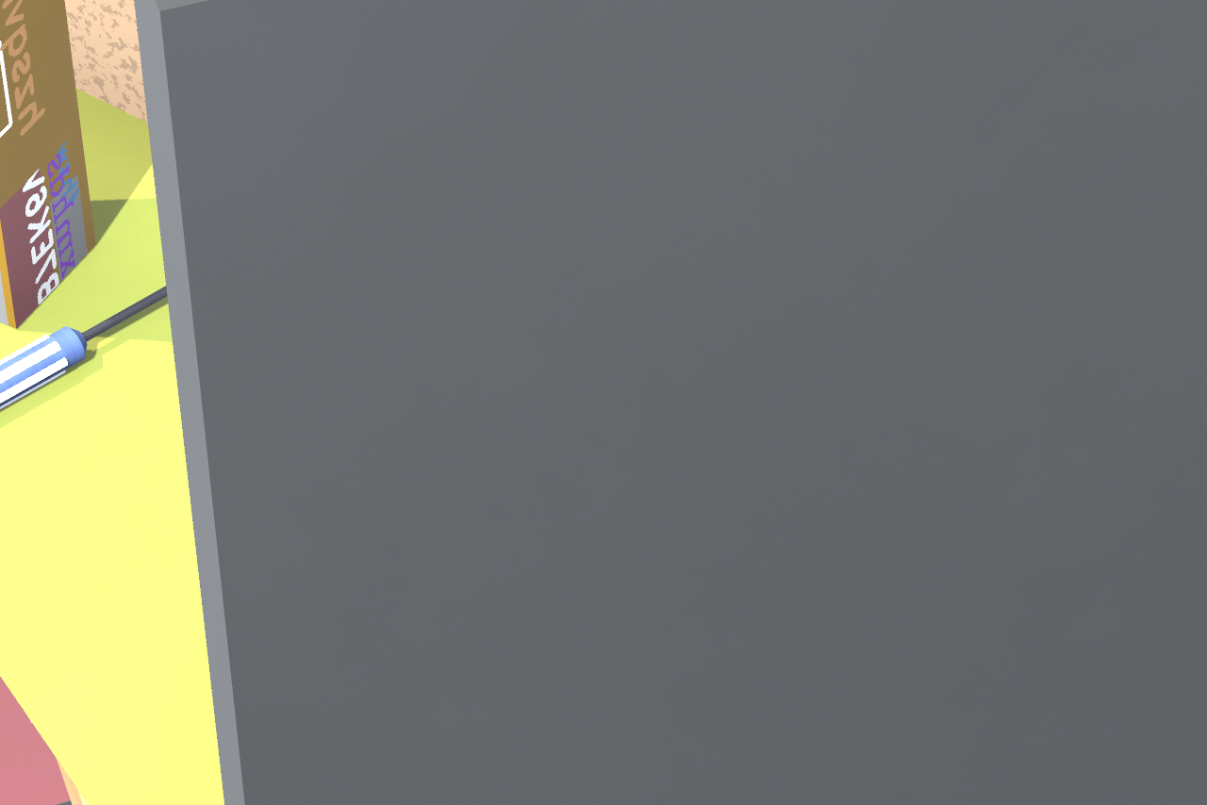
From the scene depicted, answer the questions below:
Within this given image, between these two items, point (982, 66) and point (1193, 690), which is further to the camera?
point (1193, 690)

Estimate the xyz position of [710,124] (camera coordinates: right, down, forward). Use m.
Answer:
(0.018, -0.047, 0.719)

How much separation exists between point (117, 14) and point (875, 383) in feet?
2.198

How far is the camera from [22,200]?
133.4cm

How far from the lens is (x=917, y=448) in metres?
0.794

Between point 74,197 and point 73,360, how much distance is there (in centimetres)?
5.7

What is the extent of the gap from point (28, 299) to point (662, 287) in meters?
0.648

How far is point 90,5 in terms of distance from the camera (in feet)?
4.622

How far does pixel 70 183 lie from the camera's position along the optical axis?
4.455 ft

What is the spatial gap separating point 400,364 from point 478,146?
48 millimetres

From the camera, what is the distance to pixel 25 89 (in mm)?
1312

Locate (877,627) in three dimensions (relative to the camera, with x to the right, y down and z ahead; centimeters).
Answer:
(5.3, 4.3, 82.7)

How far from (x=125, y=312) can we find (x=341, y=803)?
0.565m

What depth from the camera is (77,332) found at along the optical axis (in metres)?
1.344

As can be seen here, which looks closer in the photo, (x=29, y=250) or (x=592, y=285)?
(x=592, y=285)

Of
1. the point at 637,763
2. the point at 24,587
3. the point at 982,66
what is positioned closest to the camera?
the point at 982,66

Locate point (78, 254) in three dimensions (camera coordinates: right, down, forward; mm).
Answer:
(-169, -48, 1379)

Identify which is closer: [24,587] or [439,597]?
[439,597]

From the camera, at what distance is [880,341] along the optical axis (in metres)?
0.771

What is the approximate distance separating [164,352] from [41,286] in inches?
1.85

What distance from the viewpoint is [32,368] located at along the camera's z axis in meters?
1.333

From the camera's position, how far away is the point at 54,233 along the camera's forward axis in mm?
1360

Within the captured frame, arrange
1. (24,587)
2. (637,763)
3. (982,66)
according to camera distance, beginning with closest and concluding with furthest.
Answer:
(982,66)
(637,763)
(24,587)
